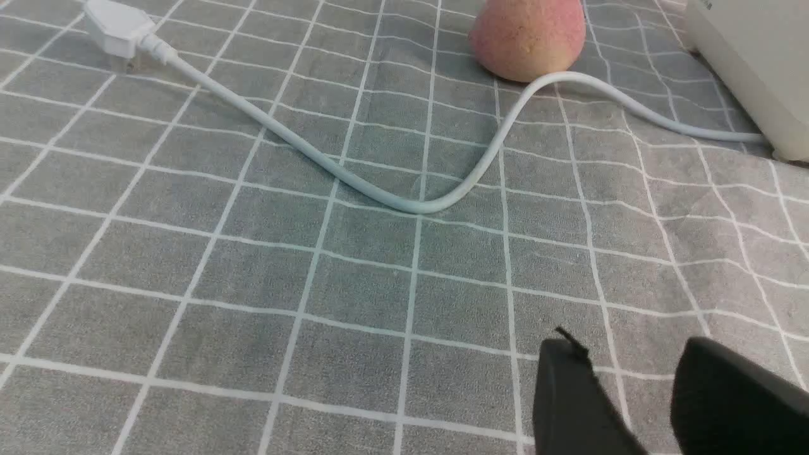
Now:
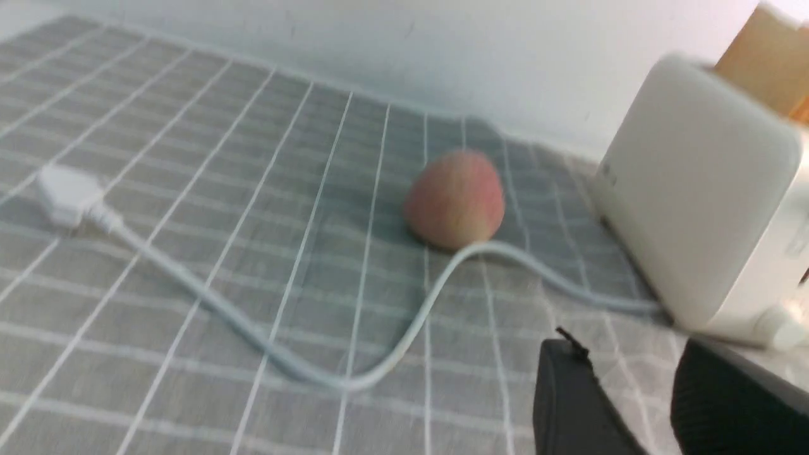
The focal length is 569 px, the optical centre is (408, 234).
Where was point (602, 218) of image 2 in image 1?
[694, 50]
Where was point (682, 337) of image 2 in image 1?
[783, 166]
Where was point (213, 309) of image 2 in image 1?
[279, 138]
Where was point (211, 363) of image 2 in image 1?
[282, 186]
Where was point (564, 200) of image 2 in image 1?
[647, 30]
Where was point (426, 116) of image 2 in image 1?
out of view
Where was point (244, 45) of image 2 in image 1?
out of view
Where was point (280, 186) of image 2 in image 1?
[335, 20]
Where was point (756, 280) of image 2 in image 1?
out of view
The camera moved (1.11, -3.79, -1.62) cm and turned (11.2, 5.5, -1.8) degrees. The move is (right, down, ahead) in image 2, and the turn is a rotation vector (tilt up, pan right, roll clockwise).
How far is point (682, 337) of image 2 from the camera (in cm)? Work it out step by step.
Match in image 1: (783, 166)
Lens distortion: small
Without the rotation = (783, 166) rotated by (-11.2, -5.5, 1.8) degrees = (708, 289)
Disparity in y = 289 - 337 = -48 px
Pixels from centre = 289 - 234 = 55 px
Depth = (focal length × move down - pixels from centre × move ahead) / disparity = (569 × (-3.79) - 55 × (-1.62)) / (-48) = (-2156.51 - (-89.1)) / (-48) = -2067.41 / (-48) = 43.1 cm
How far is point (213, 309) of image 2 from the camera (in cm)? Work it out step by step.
Match in image 1: (279, 138)
Lens distortion: small
Without the rotation = (279, 138) rotated by (-11.2, -5.5, 1.8) degrees = (224, 244)
Disparity in y = 244 - 309 = -65 px
Pixels from centre = 244 - 234 = 10 px
Depth = (focal length × move down - pixels from centre × move ahead) / disparity = (569 × (-3.79) - 10 × (-1.62)) / (-65) = (-2156.51 - (-16.2)) / (-65) = -2140.31 / (-65) = 32.9 cm
